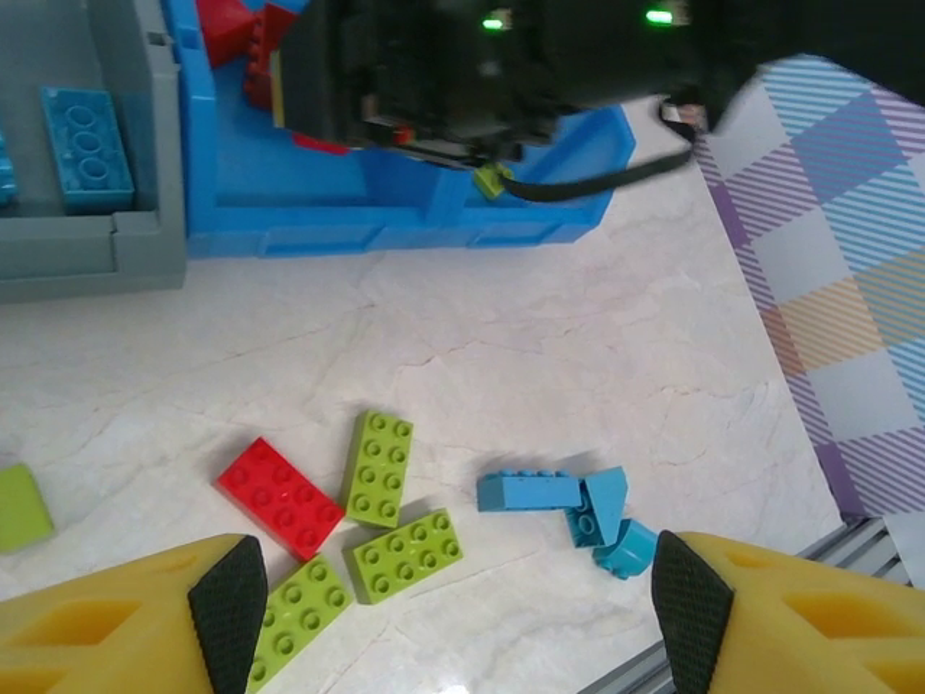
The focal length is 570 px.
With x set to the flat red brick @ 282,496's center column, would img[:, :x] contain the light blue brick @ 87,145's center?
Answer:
yes
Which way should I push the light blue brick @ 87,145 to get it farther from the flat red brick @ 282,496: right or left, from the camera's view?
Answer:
left
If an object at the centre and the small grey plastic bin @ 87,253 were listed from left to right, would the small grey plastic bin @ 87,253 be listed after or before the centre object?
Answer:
before
